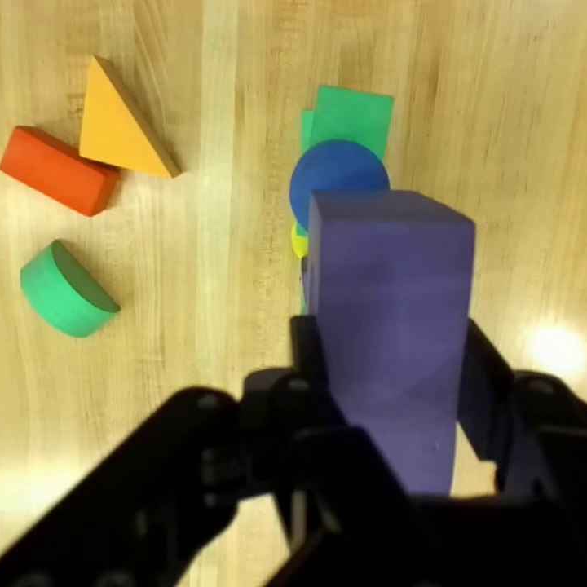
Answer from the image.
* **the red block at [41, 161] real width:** 0.04 m
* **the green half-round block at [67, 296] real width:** 0.05 m
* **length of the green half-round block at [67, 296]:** 0.08 m
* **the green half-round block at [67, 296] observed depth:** 0.47 m
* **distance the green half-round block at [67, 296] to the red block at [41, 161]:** 0.10 m
